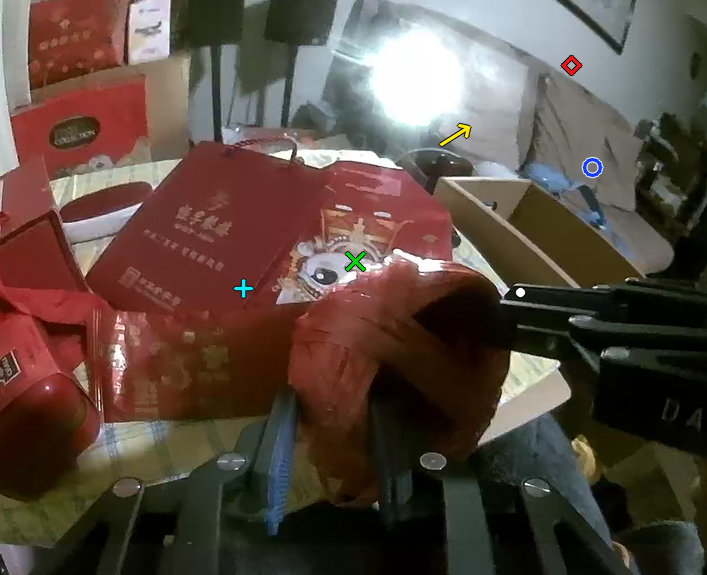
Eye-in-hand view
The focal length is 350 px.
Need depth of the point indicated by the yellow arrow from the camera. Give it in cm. 97.8
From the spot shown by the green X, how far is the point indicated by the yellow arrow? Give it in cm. 94.5
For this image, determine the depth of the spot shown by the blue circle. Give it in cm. 134.4
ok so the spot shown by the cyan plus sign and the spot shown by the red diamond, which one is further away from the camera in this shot spot shown by the red diamond
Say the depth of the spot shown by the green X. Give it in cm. 26.0
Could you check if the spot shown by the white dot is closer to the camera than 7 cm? nope
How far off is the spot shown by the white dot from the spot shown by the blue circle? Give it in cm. 176.7
